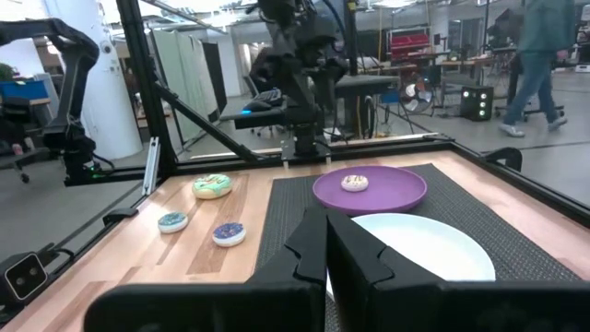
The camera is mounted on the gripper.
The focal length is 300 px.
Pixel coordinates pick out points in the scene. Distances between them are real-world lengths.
Q: What's the spatial distance between the spot at x=406, y=100 and the spot at x=246, y=133? Reply in plain English.
A: As the crow flies, the spot at x=406, y=100 to the spot at x=246, y=133 is 309.1 cm.
Q: Depth of the spot at x=461, y=151 from the viewer? Reply in plain English.
A: The spot at x=461, y=151 lies at roughly 70.4 cm from the camera.
Q: checking depth order, the spot at x=165, y=279 or the spot at x=372, y=243 nearer the camera? Reply in plain English.
A: Weighing the spot at x=165, y=279 against the spot at x=372, y=243 for camera distance, the nearer is the spot at x=372, y=243.
Q: Measured from the camera, is the spot at x=383, y=183 farther than the spot at x=238, y=173?
A: no
Q: whats closer to the camera the spot at x=406, y=100 or the spot at x=246, y=133
Reply in plain English.
A: Of the spot at x=406, y=100 and the spot at x=246, y=133, nearest the camera position is the spot at x=246, y=133.
